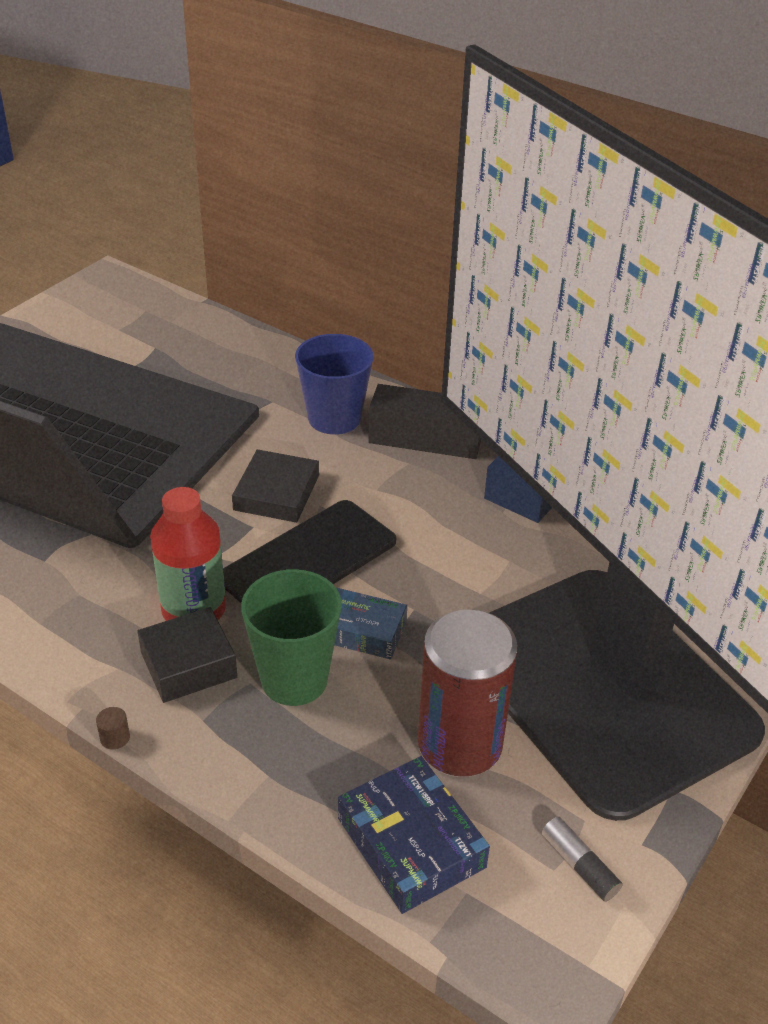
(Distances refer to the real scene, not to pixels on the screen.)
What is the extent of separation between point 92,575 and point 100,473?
126 mm

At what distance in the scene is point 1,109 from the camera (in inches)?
115.42

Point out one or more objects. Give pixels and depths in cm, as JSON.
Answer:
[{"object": "phone", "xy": [315, 548], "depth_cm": 108.2}, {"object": "box", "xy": [412, 833], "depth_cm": 83.9}]

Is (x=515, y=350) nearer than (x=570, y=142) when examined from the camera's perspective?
No

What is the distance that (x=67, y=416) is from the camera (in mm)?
1210

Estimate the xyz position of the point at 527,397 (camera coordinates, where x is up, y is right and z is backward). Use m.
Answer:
(0.088, 0.111, -0.926)

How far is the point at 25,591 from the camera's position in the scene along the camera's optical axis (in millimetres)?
1045

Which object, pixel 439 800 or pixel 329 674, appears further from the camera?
pixel 329 674

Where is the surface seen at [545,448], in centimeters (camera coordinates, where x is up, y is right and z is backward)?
(4.9, 12.5, -92.8)

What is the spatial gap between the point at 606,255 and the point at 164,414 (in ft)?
1.877

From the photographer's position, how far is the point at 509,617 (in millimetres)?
1022

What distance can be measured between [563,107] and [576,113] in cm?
1.3

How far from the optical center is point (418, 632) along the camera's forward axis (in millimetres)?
1021

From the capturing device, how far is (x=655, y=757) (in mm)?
917

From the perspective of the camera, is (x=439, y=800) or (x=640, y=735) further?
(x=640, y=735)

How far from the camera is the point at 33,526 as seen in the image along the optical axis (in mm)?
1107

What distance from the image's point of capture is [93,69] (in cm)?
345.5

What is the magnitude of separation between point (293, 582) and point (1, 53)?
122.96 inches
